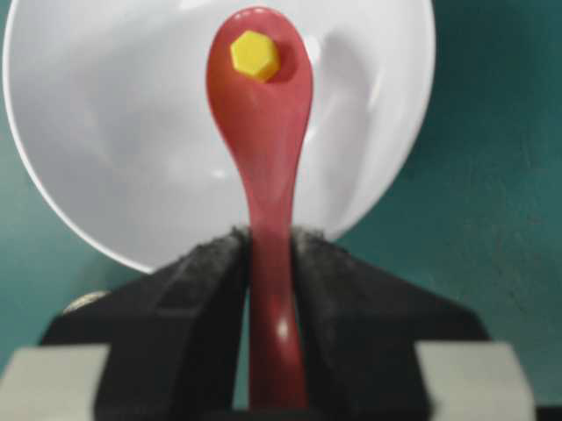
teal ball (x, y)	not in view
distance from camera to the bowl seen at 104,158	23.2 cm
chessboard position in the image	chessboard not visible
